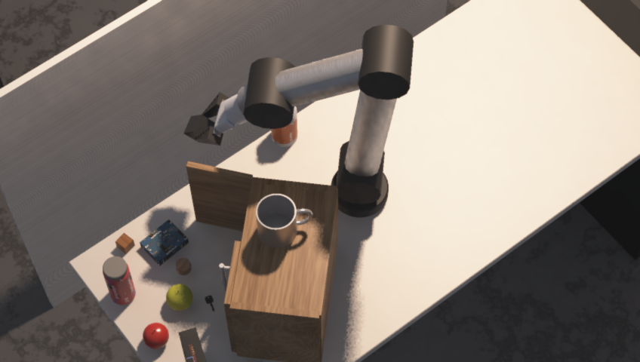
The image puts the jar @ (118, 280) at a depth of 3.19 meters.
The image puts the surface at (332, 209) at a depth of 3.11 meters.
The image puts the cube @ (124, 243) at a depth of 3.35 meters.
